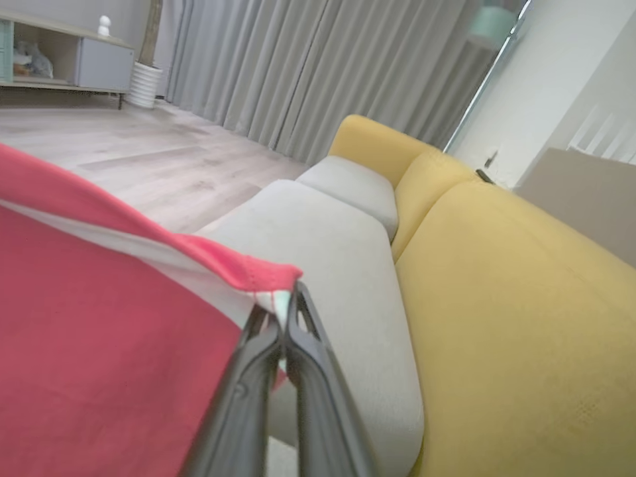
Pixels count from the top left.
What's the depth to the spot at <206, 144>? Round it.
9 feet
distance from camera to the spot at <438, 144>? Round it.
11 feet
How far is the spot at <328, 107> from me, looking through this camera? Round it.
11 feet
How far is the spot at <79, 108> from me, looking through this camera? Round it.
7 feet
Between the spot at <67, 52> and the spot at <550, 174>, which is nearer the lens?
the spot at <550, 174>
